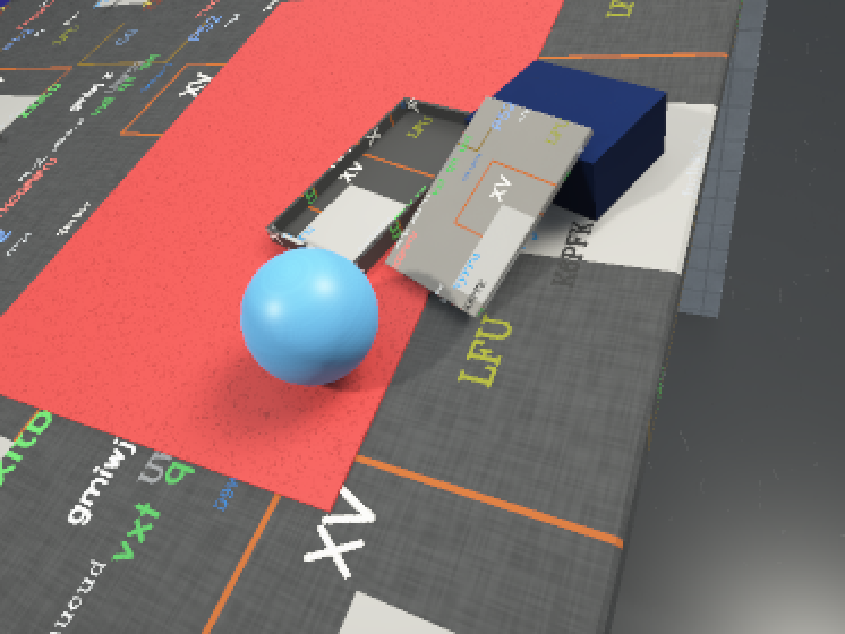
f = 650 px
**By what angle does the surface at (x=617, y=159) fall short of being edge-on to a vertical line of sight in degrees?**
1

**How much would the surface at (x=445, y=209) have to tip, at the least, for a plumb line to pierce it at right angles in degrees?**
25

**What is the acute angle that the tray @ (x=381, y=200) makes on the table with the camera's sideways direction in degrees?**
52

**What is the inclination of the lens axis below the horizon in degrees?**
50

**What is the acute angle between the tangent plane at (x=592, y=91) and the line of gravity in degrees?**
90

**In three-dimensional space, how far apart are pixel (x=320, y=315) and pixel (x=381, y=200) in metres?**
0.12

